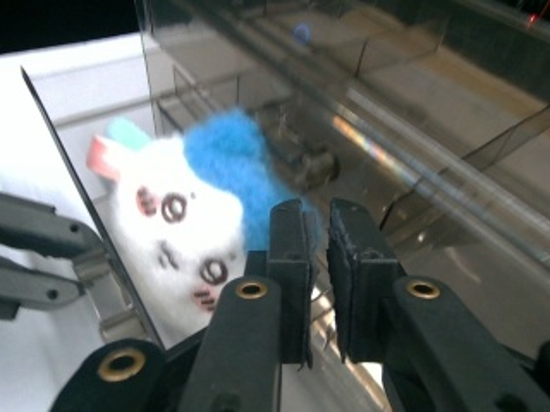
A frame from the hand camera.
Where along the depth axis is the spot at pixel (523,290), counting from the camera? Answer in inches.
3.0 in.
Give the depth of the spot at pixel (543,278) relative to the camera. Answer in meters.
0.072 m.
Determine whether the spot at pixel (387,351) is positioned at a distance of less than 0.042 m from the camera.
No.
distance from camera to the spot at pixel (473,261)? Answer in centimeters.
8.4 cm.
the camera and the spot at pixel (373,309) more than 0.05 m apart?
Yes.
